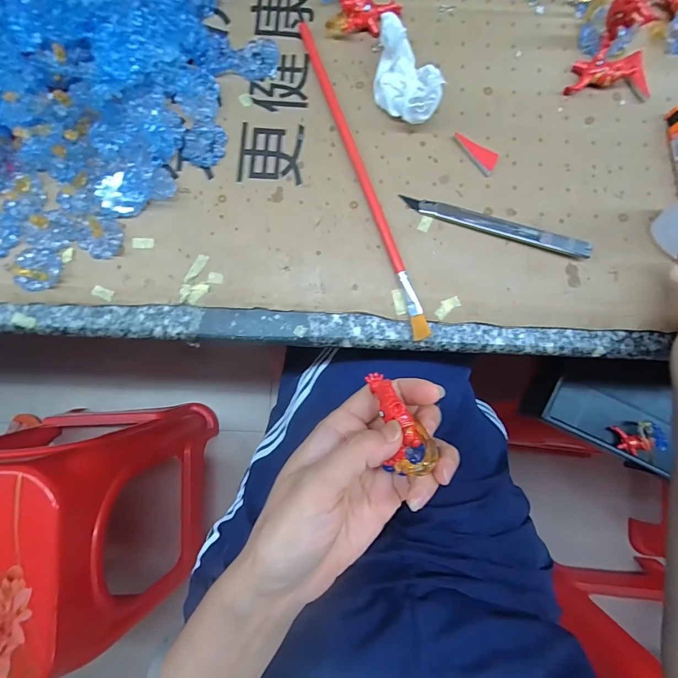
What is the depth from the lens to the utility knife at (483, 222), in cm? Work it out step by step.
Opposite edges: (404, 202), (592, 253)
True size parallel to the image plane ≈ 14.2 cm
Size in pixels = sqrt((592 - 404)^2 + (253 - 202)^2) = 195 px
Focal length ≈ 390 px
Distance from the camera = focal length * true size / size in pixels = 390 * 14.2 / 195 = 28.4 cm
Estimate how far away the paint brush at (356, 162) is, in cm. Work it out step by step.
Opposite edges: (304, 23), (422, 338)
True size parallel to the image plane ≈ 25.1 cm
Size in pixels = sqrt((422 - 304)^2 + (338 - 23)^2) = 336 px
Distance from the camera = focal length * true size / size in pixels = 390 * 25.1 / 336 = 29.1 cm
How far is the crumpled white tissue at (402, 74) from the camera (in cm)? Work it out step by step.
Opposite edges: (399, 18), (388, 114)
True size parallel to the image plane ≈ 7.1 cm
Size in pixels = sqrt((399 - 388)^2 + (114 - 18)^2) = 97 px
Distance from the camera = focal length * true size / size in pixels = 390 * 7.1 / 97 = 28.5 cm
